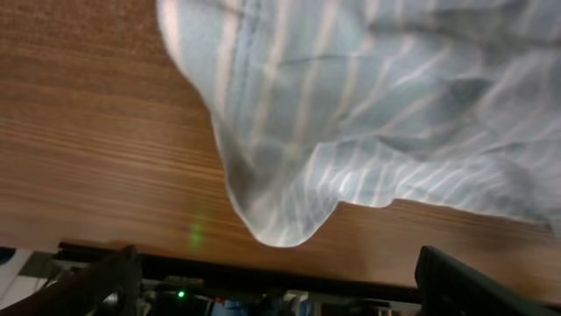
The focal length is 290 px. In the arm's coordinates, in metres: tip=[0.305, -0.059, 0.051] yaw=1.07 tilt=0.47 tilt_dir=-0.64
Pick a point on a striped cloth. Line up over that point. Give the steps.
Striped cloth: at (382, 101)
Where the gripper would land: (289, 129)
Gap right in the picture ≈ 0.038 m
Gap up in the picture ≈ 0.018 m
Picture right, in the arm's axes = (cos(yaw), sin(yaw)) = (cos(1.07), sin(1.07)) = (0.480, 0.877)
Picture up, in the arm's axes = (-sin(yaw), cos(yaw)) = (-0.877, 0.480)
Move = gap right × picture right + gap up × picture up = 0.038 × (0.480, 0.877) + 0.018 × (-0.877, 0.480) = (0.002, 0.042) m
Goal = tip + move = (0.305, -0.059) + (0.002, 0.042) = (0.307, -0.017) m
Length of the move = √(0.002² + 0.042²) = 0.042 m
Already lined up (within 0.02 m)? 0.042 ≥ 0.02, so no
